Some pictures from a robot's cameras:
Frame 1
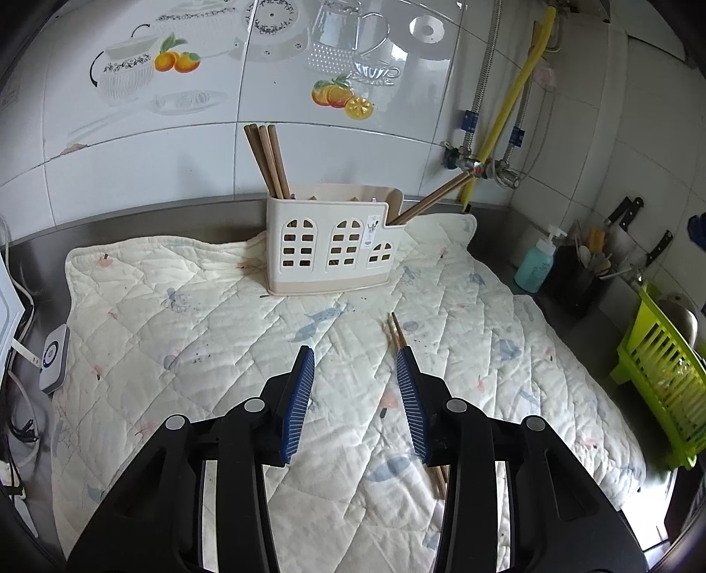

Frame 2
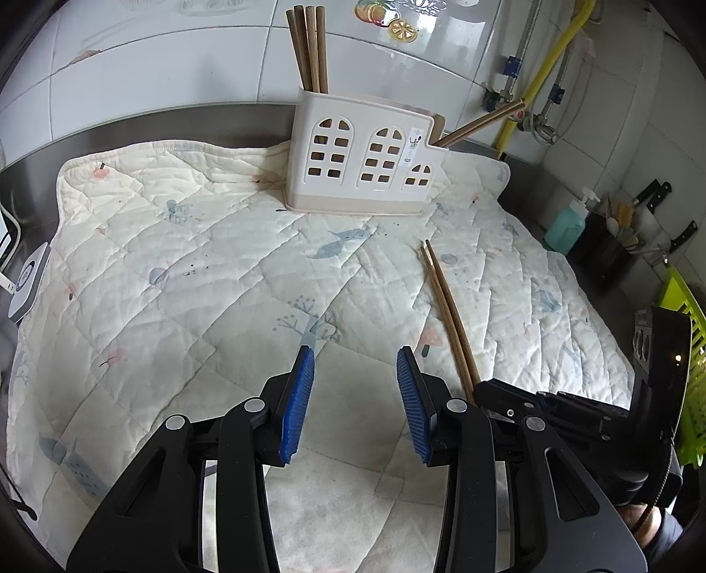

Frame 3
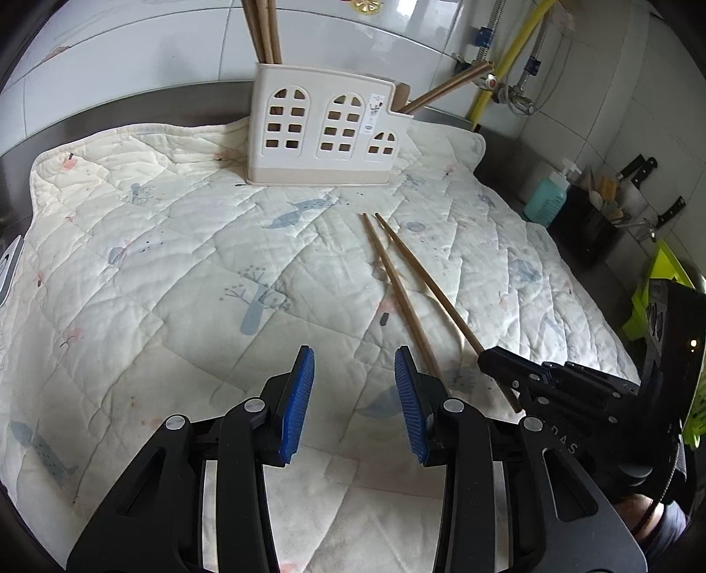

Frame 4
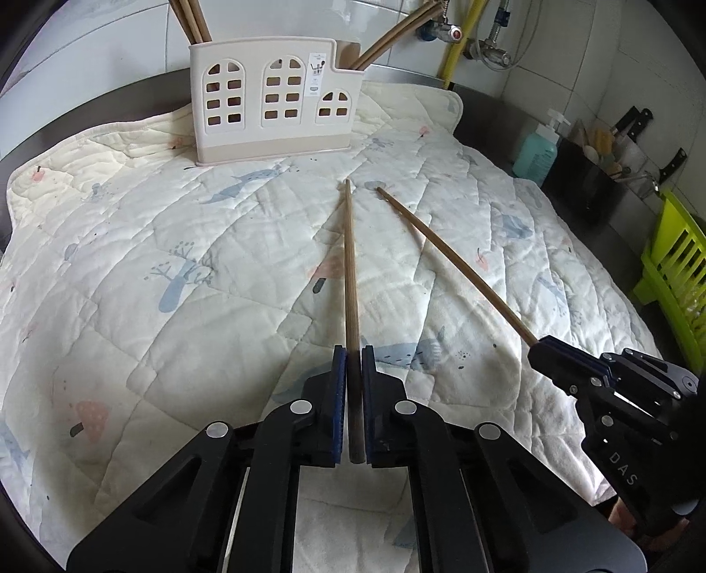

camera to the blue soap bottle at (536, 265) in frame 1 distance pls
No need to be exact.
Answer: Along the camera's viewing axis, the blue soap bottle at (536, 265) in frame 1 is 50cm out.
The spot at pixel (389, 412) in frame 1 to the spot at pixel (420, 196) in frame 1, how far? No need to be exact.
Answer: Measured point to point, the spot at pixel (389, 412) in frame 1 and the spot at pixel (420, 196) in frame 1 are 40cm apart.
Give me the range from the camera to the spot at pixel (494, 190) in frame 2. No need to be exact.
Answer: The depth at the spot at pixel (494, 190) in frame 2 is 50cm.
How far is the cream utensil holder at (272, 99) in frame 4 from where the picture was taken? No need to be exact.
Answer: The distance from the camera to the cream utensil holder at (272, 99) in frame 4 is 22cm.
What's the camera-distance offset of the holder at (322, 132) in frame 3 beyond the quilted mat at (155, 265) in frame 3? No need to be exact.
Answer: The depth gap between the quilted mat at (155, 265) in frame 3 and the farther holder at (322, 132) in frame 3 is 9cm.
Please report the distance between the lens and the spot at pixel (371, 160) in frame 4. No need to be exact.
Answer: The range from the camera to the spot at pixel (371, 160) in frame 4 is 30cm.
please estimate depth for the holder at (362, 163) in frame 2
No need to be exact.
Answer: Looking through the camera, the holder at (362, 163) in frame 2 is about 29cm away.
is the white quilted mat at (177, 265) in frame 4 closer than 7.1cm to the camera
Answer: nope
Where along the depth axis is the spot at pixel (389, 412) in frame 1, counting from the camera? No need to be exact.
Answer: The distance between the camera and the spot at pixel (389, 412) in frame 1 comes out to 26cm.
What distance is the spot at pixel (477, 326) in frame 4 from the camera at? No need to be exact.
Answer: Seen from the camera, the spot at pixel (477, 326) in frame 4 lies at a depth of 17cm.
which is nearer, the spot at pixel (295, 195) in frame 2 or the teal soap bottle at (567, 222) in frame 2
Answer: Of the spot at pixel (295, 195) in frame 2 and the teal soap bottle at (567, 222) in frame 2, the one in front from the camera's view is the spot at pixel (295, 195) in frame 2.
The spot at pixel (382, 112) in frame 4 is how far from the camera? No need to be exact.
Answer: The depth at the spot at pixel (382, 112) in frame 4 is 36cm.
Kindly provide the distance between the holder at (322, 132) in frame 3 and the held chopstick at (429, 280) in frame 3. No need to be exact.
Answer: The distance from the holder at (322, 132) in frame 3 to the held chopstick at (429, 280) in frame 3 is 19cm.
